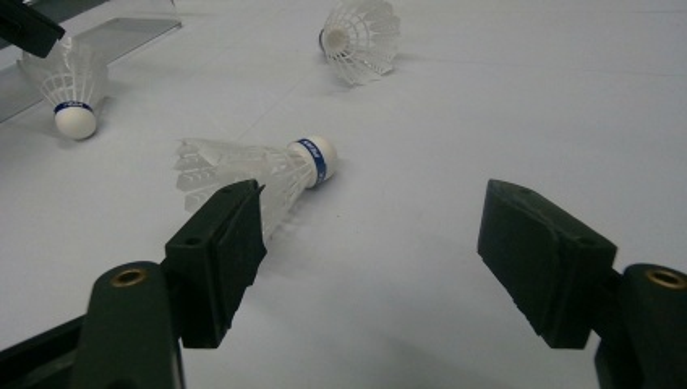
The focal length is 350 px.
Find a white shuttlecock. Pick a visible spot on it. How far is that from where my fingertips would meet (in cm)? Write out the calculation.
Where the fingertips would meet: pixel (370, 214), depth: about 11.2 cm
White shuttlecock: pixel (67, 75), depth: about 27.6 cm
Forward = object depth - fingertip depth = 27.6 - 11.2 = 16.4 cm
Right of the fingertips: about -22.6 cm
Down from the fingertips: about -10.0 cm
Total distance = sqrt(forward^2 + right^2 + down^2) = sqrt(16.4^2 + (-22.6)^2 + (-10.0)^2) = 29.7 cm
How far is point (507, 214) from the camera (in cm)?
8.4
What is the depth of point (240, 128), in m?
0.252
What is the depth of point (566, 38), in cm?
27.7
